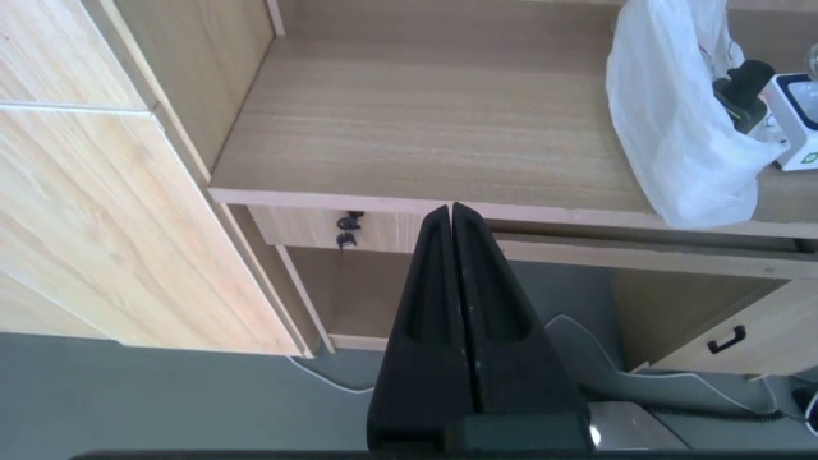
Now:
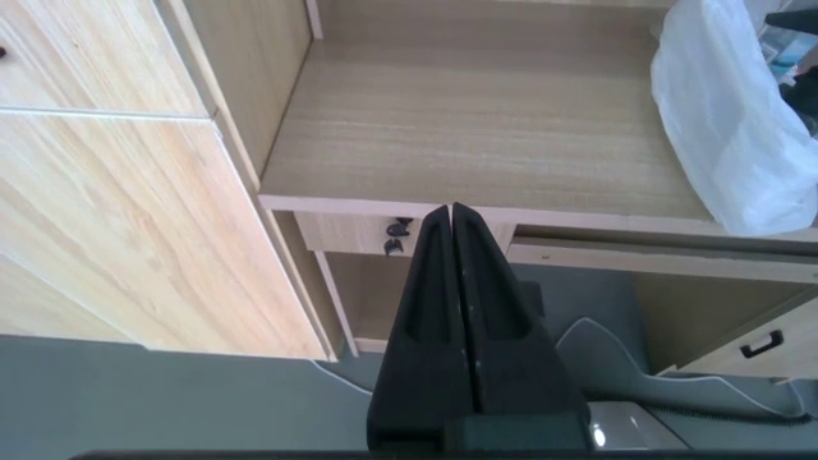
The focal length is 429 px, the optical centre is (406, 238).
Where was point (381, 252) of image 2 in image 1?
[335, 246]
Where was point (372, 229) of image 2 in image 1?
[325, 223]
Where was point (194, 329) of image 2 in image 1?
[166, 324]
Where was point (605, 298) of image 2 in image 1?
[582, 295]
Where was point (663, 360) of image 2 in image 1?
[637, 357]
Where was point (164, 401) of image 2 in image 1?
[140, 397]
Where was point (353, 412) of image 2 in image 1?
[327, 408]
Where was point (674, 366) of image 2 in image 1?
[646, 362]
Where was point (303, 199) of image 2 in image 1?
[255, 193]
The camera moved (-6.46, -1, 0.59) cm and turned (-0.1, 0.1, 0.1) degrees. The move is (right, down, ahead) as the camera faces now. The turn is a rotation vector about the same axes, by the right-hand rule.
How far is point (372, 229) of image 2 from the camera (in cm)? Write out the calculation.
Same point in image 1: (325, 223)
Lens distortion: small
Corrected for the turn = (325, 223) rotated by (0.1, -0.1, -0.1) degrees = (324, 222)
Shift in x = 324 - 372 = -48 px
Pixels from centre = 324 - 406 = -82 px
Depth = (focal length × move right - pixels from centre × move ahead) / shift = (429 × (-6.46) - (-82) × 0.59) / (-48) = (-2771.34 - (-48.38)) / (-48) = -2722.96 / (-48) = 56.7 cm
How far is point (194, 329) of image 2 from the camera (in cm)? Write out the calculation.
Same point in image 1: (166, 324)
Lens distortion: small
Corrected for the turn = (166, 324) rotated by (0.1, -0.1, -0.1) degrees = (165, 324)
Shift in x = 165 - 194 = -29 px
Pixels from centre = 165 - 406 = -241 px
Depth = (focal length × move right - pixels from centre × move ahead) / shift = (429 × (-6.46) - (-241) × 0.59) / (-29) = (-2771.34 - (-142.19)) / (-29) = -2629.15 / (-29) = 90.7 cm
